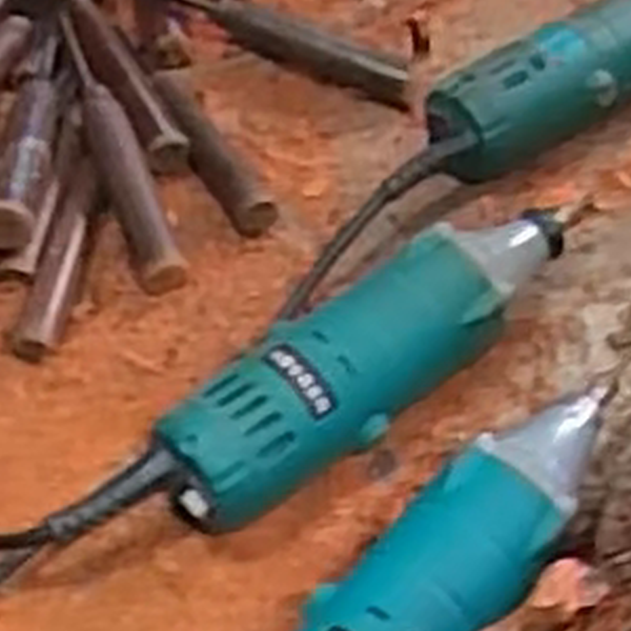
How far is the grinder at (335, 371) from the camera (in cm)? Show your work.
Endpoints: (181, 478), (565, 227)
True size ≈ 18.0 cm
Size in the image = sqrt((565 - 181)^2 + (478 - 227)^2) = 459 px
Focal length ≈ 1430 px
Distance = focal length * true size / size in the image = 1430 * 18.0 / 459 = 56.1 cm
